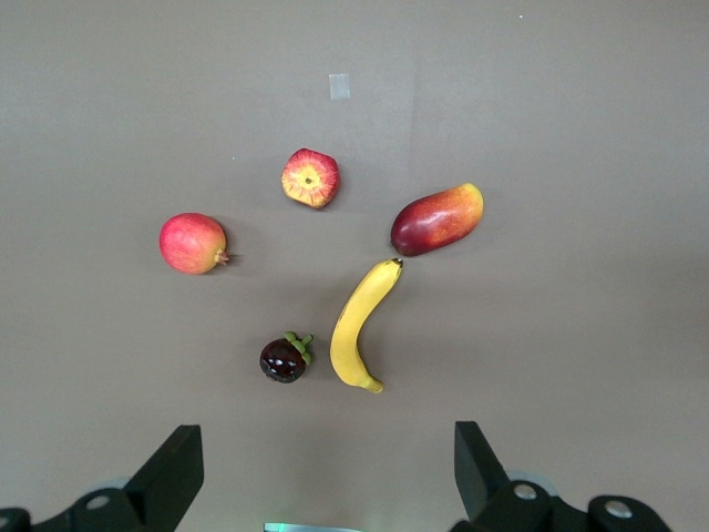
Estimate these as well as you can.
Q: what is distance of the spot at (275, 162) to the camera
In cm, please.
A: Roughly 55.0 cm
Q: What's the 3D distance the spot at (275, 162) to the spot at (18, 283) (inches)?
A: Roughly 16.2 in
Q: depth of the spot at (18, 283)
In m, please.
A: Roughly 0.603 m
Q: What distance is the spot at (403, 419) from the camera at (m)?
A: Roughly 0.616 m
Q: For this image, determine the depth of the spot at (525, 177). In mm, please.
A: Roughly 537 mm
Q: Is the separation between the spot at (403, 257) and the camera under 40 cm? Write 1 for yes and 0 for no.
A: 0
